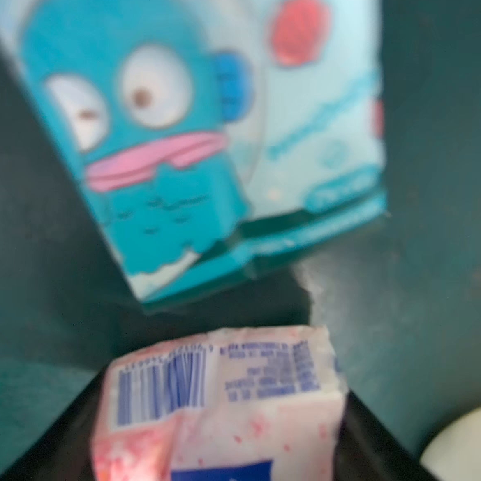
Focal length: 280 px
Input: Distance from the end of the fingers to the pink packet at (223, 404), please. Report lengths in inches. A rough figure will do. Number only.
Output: 1
